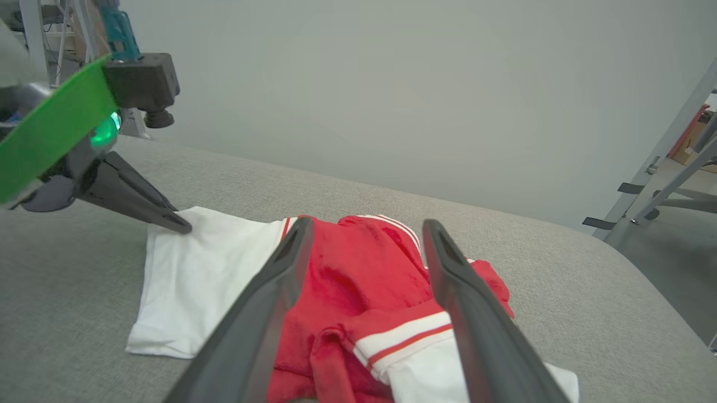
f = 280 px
the point at (69, 51) or the point at (303, 332) nearer to camera -> the point at (303, 332)
the point at (61, 252) or the point at (578, 117) nearer to camera -> the point at (61, 252)
the point at (51, 224) or the point at (226, 94) nearer to camera -> the point at (51, 224)
Depth reading at the point at (68, 254)? -> 23.0 centimetres
